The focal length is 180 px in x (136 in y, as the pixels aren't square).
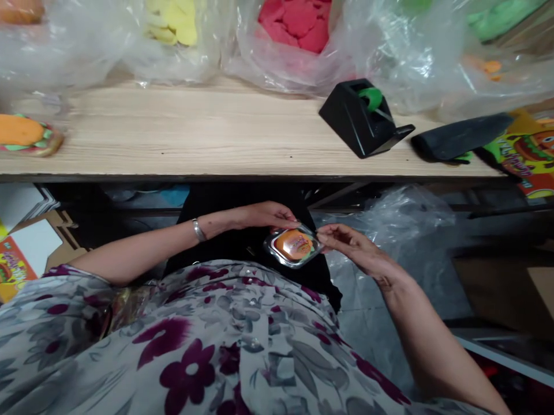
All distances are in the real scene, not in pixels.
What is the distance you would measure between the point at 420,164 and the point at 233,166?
335mm

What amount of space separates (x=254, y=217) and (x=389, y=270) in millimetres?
220

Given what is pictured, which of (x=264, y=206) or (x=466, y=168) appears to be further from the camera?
(x=466, y=168)

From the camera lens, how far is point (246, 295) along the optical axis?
23.5 centimetres

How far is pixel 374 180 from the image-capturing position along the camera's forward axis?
1.237 ft

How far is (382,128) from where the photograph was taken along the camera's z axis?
29.6 centimetres

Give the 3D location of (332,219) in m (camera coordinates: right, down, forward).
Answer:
(0.247, 0.072, 0.866)

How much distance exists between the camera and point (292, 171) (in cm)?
29.6

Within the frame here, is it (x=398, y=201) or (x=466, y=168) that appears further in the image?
(x=398, y=201)

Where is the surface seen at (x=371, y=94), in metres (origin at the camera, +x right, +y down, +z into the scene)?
(0.136, -0.222, 0.283)

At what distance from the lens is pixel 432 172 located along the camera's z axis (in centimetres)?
36.0

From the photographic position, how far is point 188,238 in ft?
0.82

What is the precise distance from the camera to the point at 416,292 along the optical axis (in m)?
0.28

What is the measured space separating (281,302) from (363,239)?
7.04 inches

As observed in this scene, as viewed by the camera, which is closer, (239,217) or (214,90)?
(239,217)

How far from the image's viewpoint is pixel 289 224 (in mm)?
316

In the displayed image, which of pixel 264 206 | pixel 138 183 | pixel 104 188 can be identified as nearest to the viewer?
pixel 264 206

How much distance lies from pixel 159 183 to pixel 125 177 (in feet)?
2.38

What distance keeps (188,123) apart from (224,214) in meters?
0.22

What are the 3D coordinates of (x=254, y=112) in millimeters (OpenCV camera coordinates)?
(-43, -231, 325)

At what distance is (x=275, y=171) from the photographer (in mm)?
291

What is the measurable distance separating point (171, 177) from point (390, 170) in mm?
368

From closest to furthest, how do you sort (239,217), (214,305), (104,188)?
(214,305) < (239,217) < (104,188)
